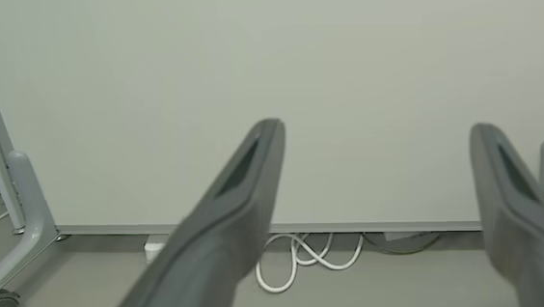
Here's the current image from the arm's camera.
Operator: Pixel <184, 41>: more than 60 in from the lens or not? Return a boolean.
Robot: False
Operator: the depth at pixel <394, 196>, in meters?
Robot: 0.816 m from the camera.
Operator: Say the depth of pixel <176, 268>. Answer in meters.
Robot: Somewhere near 0.077 m.
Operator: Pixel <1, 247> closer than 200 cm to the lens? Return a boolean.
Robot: True
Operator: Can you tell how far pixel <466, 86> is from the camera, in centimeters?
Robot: Looks like 68.7 cm.
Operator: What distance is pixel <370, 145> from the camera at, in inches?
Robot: That's 30.8 in.
